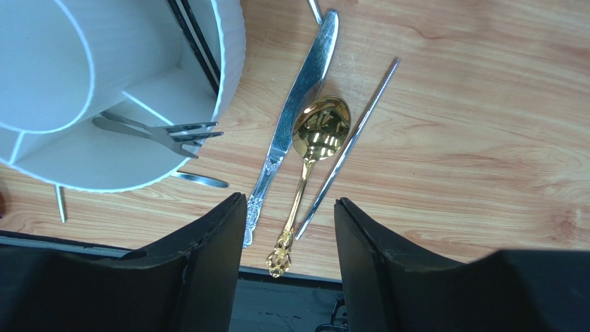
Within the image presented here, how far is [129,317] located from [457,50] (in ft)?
0.807

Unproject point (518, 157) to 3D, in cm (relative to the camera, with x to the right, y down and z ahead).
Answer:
(19.5, -0.6, 25.1)

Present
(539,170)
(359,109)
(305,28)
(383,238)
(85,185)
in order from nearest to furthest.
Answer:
(383,238) < (85,185) < (305,28) < (359,109) < (539,170)

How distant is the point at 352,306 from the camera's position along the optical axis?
0.332 feet

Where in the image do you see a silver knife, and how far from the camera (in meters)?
[292, 115], 0.237 meters

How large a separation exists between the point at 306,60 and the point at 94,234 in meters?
0.271

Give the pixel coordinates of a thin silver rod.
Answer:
(346, 148)

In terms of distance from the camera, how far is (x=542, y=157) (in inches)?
9.90

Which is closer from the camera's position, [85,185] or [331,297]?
[85,185]

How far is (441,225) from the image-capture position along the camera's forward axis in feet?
0.941

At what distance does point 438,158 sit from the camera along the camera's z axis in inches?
10.01

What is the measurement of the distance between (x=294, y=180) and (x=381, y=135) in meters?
0.084

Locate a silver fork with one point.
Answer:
[163,132]

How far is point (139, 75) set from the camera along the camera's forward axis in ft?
0.475

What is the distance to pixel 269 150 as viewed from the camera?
0.826ft

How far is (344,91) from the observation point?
229 millimetres

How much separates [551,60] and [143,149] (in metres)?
0.289

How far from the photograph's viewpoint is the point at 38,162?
160mm

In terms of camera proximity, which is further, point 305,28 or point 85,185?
point 305,28

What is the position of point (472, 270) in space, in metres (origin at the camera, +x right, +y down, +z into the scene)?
(0.024, 0.014, 0.039)
